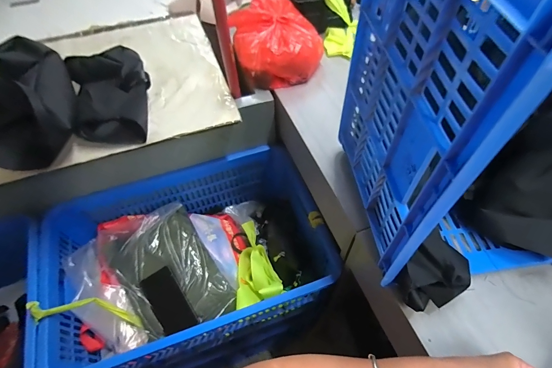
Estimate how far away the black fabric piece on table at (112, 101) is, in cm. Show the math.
Opposite edges: (119, 45), (119, 145)
Actual size: about 21.3 cm
Size in pixels = 145 - 45 = 100 px
Focal length: about 290 px
Distance = focal length * actual size / size in pixels = 290 * 21.3 / 100 = 61.8 cm
